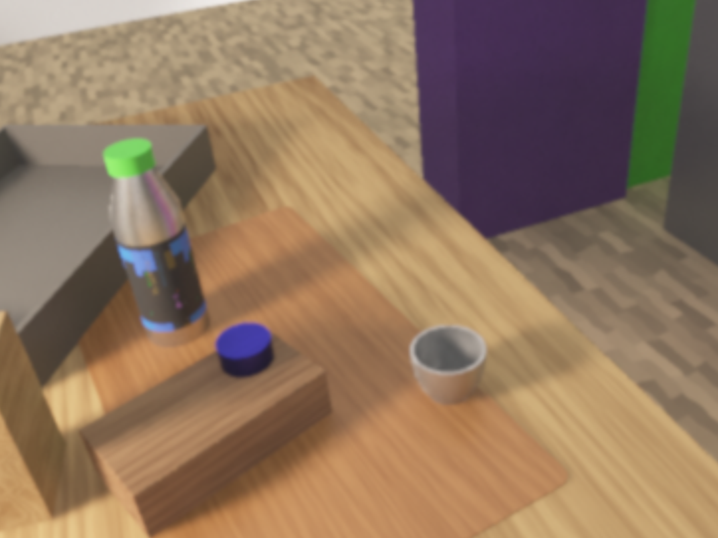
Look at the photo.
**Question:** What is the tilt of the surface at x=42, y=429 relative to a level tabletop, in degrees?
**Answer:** approx. 90°

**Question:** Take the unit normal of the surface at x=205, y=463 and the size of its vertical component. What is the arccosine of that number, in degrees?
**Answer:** approx. 89°

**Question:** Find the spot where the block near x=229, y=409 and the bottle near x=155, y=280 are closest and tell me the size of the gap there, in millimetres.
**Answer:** approx. 63mm

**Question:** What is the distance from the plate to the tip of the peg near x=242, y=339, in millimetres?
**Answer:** approx. 16mm

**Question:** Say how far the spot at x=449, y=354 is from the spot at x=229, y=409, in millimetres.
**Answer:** approx. 148mm

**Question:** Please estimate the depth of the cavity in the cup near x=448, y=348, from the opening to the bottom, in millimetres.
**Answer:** approx. 29mm

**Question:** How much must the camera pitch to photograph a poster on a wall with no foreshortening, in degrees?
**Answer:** approx. 34°

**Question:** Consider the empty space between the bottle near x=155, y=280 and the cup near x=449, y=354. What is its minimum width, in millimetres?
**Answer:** approx. 168mm

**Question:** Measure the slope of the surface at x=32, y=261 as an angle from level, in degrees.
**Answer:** approx. 0°

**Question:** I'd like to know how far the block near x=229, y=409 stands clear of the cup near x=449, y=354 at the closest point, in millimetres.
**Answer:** approx. 54mm

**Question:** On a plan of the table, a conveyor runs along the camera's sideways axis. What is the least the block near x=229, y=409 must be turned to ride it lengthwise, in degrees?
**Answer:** approx. 41°

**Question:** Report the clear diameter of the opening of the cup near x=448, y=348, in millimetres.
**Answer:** approx. 43mm

